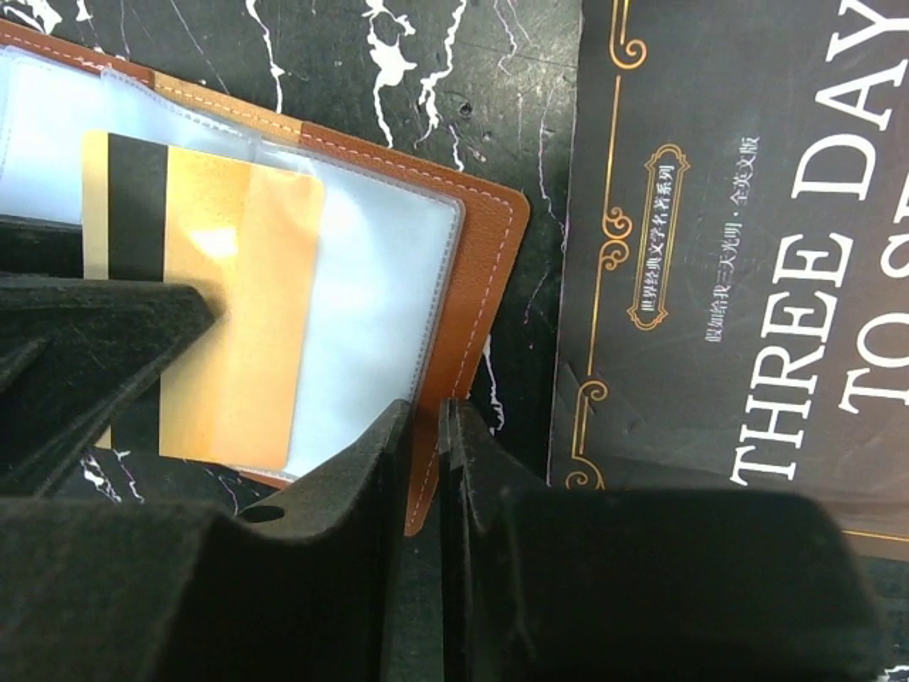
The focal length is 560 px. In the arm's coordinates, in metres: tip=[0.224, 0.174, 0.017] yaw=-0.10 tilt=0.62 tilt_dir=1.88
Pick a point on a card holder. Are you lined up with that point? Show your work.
Card holder: at (497, 212)
Going straight down, the gripper lands at: (427, 405)
Error right in the image ≈ 0.017 m
Error up in the image ≈ 0.052 m
Image right, in the arm's axes = (cos(yaw), sin(yaw)) = (cos(-0.10), sin(-0.10)) = (0.995, -0.100)
Image up, in the arm's axes = (-sin(yaw), cos(yaw)) = (0.100, 0.995)
Move = error right × image right + error up × image up = 0.017 × (0.995, -0.100) + 0.052 × (0.100, 0.995) = (0.022, 0.050) m
New position = tip + move = (0.224, 0.174) + (0.022, 0.050) = (0.246, 0.224) m
Distance to move = √(0.022² + 0.050²) = 0.055 m
Lined up (within 0.02 m)? 0.055 ≥ 0.02, so no
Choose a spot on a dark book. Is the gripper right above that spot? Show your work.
Dark book: at (733, 327)
Going straight down, the gripper lands at: (427, 405)
Error right in the image ≈ 0.071 m
Error up in the image ≈ 0.029 m
Image right, in the arm's axes = (cos(yaw), sin(yaw)) = (cos(-0.10), sin(-0.10)) = (0.995, -0.100)
Image up, in the arm's axes = (-sin(yaw), cos(yaw)) = (0.100, 0.995)
Move = error right × image right + error up × image up = 0.071 × (0.995, -0.100) + 0.029 × (0.100, 0.995) = (0.074, 0.022) m
New position = tip + move = (0.224, 0.174) + (0.074, 0.022) = (0.298, 0.196) m
Distance to move = √(0.074² + 0.022²) = 0.077 m
Lined up (within 0.02 m)? 0.077 ≥ 0.02, so no
